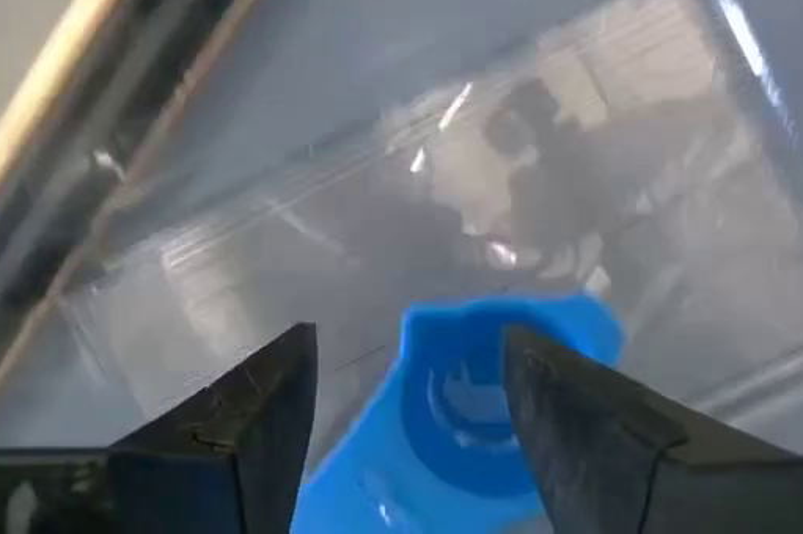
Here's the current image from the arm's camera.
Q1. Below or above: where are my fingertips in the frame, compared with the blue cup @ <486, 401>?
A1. Above.

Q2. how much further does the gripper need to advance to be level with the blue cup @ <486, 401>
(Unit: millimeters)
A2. 12 mm.

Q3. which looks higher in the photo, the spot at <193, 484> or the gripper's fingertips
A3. The gripper's fingertips.

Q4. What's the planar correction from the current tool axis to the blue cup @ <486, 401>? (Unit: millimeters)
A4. 21 mm right; 23 mm down.

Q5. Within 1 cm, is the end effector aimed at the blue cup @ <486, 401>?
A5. No.

